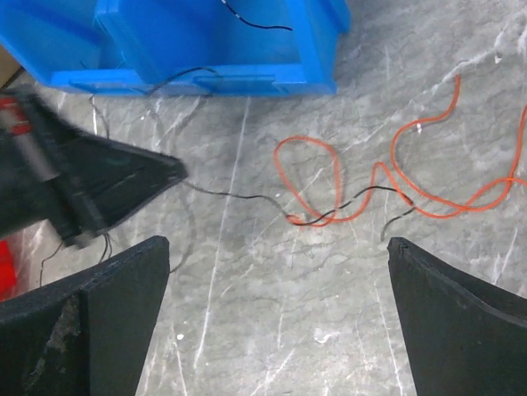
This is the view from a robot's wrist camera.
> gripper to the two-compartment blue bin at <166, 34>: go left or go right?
It's left for the two-compartment blue bin at <166, 34>.
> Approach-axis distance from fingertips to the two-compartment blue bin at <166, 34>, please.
The two-compartment blue bin at <166, 34> is 22.5 centimeters ahead.
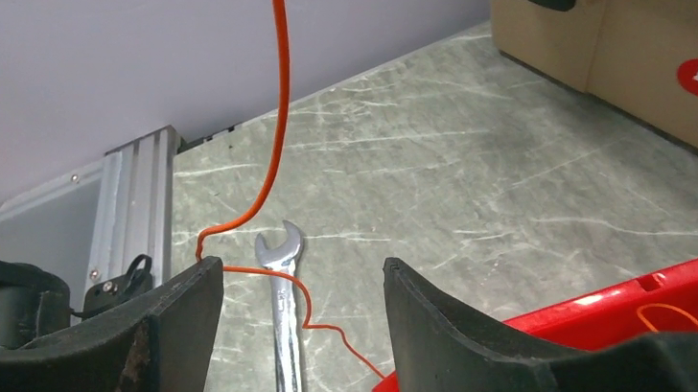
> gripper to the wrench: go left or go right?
It's left for the wrench.
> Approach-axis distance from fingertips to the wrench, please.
The wrench is 11.6 centimeters ahead.
